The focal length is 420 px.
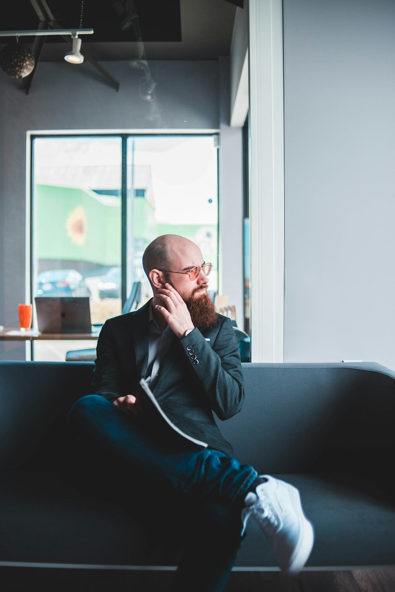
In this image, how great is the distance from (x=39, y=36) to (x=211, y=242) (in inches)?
98.3

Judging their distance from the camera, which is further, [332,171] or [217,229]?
[217,229]

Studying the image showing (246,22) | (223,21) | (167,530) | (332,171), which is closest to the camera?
(167,530)

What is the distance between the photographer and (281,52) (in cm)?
204

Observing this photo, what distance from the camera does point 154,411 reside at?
3.77 ft

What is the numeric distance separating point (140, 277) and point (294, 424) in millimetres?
3165

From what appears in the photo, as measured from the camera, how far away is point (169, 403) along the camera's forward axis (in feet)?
4.56

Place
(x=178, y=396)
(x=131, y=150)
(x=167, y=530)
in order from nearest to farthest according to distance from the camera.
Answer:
(x=167, y=530) < (x=178, y=396) < (x=131, y=150)

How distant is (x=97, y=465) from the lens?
126 cm

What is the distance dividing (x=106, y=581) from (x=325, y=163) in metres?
1.96

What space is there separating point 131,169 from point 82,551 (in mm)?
4007

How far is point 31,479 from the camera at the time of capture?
145 centimetres

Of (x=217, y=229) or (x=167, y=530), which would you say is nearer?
(x=167, y=530)

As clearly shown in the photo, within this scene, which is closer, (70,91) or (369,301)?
(369,301)

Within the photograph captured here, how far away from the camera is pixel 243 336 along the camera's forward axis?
7.29 ft

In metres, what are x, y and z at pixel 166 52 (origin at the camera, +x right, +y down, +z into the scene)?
(-0.29, -2.32, 3.97)

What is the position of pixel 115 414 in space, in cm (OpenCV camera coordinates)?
(-25, 36, 127)

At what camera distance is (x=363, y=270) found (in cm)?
201

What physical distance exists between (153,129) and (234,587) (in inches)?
156

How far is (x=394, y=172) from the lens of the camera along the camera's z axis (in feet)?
6.60

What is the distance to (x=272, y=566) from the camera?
1179 millimetres

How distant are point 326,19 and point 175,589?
240 centimetres

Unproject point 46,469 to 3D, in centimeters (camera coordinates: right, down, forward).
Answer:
(-58, 66, 160)
